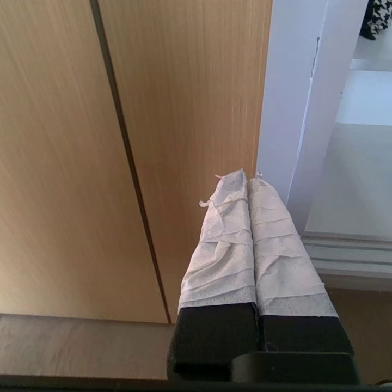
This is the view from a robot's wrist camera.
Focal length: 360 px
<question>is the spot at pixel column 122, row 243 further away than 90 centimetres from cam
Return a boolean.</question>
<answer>false</answer>
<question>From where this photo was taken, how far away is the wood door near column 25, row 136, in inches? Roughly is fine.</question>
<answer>17 inches</answer>
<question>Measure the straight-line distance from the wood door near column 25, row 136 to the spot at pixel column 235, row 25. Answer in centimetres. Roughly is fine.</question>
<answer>28 centimetres</answer>
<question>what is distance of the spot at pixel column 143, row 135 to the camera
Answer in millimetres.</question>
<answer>414 millimetres</answer>
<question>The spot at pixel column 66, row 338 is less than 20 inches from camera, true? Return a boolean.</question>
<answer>false</answer>
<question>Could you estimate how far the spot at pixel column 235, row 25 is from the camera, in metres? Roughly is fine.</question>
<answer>0.32 metres</answer>
